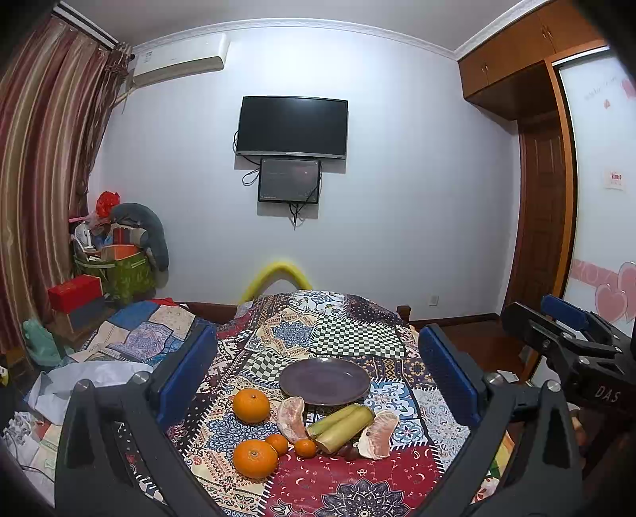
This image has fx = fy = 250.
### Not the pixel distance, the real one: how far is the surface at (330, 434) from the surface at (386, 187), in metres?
About 1.64 metres.

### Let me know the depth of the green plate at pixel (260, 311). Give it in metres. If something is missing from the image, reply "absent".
absent

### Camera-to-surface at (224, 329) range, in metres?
About 0.77 metres.

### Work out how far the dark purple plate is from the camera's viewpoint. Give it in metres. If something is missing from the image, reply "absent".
About 0.49 metres.

